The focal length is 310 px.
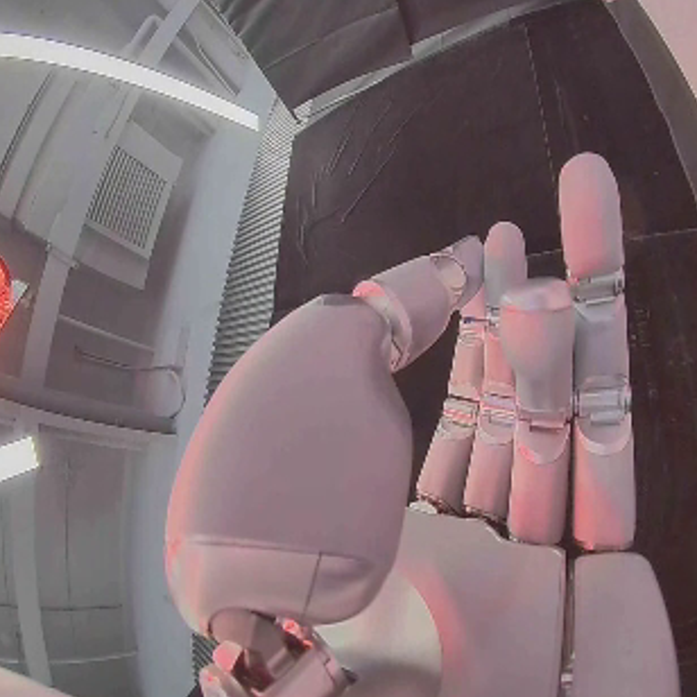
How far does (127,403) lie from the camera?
5.506 feet

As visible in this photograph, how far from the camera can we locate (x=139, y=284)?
173.6 cm

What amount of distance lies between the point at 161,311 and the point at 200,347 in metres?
0.554

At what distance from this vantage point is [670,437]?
1.243ft

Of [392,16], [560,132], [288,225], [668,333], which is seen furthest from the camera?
[288,225]

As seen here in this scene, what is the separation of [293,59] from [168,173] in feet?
4.206

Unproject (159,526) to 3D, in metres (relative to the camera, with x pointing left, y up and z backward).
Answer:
(1.024, -0.743, -1.405)

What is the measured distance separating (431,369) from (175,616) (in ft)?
5.118

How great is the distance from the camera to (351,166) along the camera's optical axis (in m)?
1.060

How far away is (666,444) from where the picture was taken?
1.257ft

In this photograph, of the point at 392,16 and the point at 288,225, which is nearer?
the point at 392,16

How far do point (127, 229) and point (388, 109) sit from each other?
1647mm

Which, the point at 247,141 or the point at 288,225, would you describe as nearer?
the point at 288,225

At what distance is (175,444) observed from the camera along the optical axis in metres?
1.493

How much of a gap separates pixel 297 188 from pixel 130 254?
1233 millimetres

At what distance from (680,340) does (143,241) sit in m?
2.459

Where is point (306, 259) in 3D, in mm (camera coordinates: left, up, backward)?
(158, 263, -1123)

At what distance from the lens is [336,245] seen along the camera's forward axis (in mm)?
1037

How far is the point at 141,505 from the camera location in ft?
4.943

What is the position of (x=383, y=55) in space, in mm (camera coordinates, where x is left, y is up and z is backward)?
(-103, 918, -994)

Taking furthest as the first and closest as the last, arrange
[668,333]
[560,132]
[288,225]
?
[288,225] > [560,132] > [668,333]

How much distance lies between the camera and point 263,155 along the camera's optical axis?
1.517 m

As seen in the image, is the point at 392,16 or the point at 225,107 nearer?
the point at 392,16
